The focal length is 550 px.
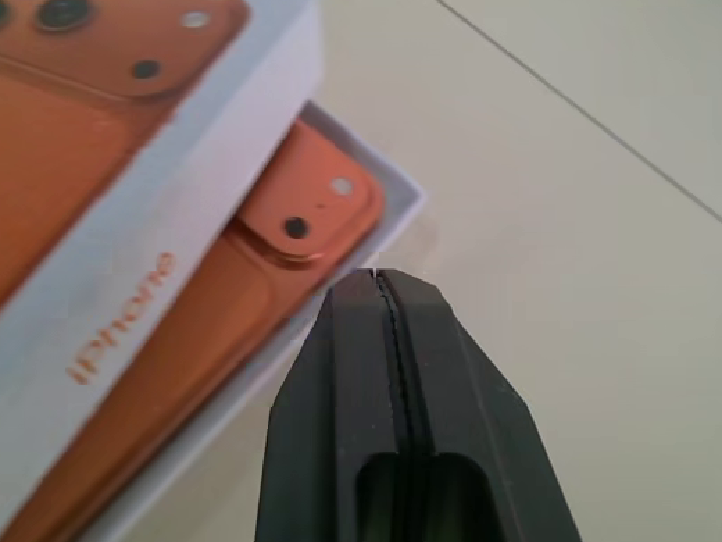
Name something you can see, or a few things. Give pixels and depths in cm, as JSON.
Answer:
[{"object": "white box", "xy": [407, 206], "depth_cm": 18.9}, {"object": "phone", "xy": [306, 217], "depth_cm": 16.2}]

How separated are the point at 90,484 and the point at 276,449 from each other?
0.077 m

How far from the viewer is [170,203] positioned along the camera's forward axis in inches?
4.60

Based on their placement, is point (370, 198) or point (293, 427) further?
point (370, 198)

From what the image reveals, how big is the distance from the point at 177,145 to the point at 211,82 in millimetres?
22

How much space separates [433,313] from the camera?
7.7 cm

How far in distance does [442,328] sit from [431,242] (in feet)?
0.409

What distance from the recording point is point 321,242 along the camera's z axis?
0.524 feet

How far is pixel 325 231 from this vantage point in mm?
162

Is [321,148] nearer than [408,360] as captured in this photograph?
No

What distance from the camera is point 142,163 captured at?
11.6 cm

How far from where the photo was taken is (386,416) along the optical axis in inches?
2.45

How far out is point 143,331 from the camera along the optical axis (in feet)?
0.398

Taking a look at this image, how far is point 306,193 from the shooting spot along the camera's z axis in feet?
0.543

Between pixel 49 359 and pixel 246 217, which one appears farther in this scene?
pixel 246 217

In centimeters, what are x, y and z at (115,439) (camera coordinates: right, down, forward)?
(-5.5, 3.8, 12.1)

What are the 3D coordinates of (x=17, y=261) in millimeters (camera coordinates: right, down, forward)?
(-67, -2, 102)

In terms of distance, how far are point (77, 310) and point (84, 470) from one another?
0.130ft
